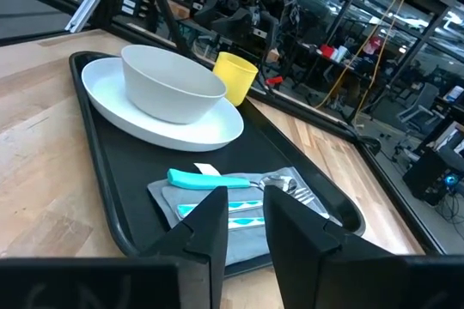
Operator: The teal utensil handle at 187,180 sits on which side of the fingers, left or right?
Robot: left
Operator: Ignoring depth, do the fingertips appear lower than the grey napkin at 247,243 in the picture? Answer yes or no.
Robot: no
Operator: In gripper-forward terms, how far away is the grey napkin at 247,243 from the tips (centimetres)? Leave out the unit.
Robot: 15.1
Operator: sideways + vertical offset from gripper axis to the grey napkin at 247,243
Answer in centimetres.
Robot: right 1.2, then down 14.1
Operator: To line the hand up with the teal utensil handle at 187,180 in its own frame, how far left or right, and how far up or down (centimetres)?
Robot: left 5.4, then down 8.7
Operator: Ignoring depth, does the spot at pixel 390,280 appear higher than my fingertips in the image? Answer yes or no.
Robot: no
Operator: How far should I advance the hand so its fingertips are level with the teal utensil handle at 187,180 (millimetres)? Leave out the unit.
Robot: 193
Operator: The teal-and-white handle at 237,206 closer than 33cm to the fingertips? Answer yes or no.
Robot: yes
